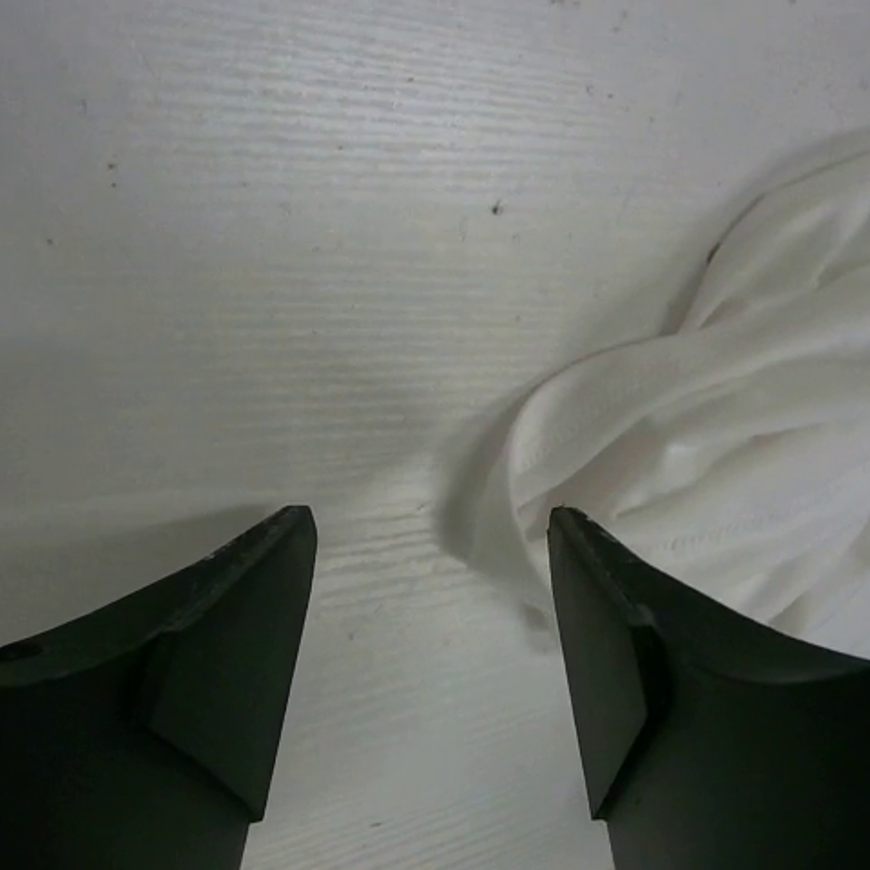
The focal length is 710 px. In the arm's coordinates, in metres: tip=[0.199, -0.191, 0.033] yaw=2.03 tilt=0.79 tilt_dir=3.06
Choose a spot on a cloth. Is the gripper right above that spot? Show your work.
Cloth: at (816, 448)
Going straight down, the gripper lands at: (382, 492)
Offset right in the picture ≈ 0.151 m
Offset up in the picture ≈ -0.004 m
Picture right, in the arm's axes = (cos(yaw), sin(yaw)) = (cos(2.03), sin(2.03)) = (-0.443, 0.896)
Picture up, in the arm's axes = (-sin(yaw), cos(yaw)) = (-0.896, -0.443)
Move = offset right × picture right + offset up × picture up = 0.151 × (-0.443, 0.896) + (-0.004) × (-0.896, -0.443) = (-0.063, 0.137) m
New position = tip + move = (0.199, -0.191) + (-0.063, 0.137) = (0.136, -0.054) m
Distance to move = √((-0.063)² + 0.137²) = 0.151 m
Lined up (within 0.02 m)? 0.151 ≥ 0.02, so no
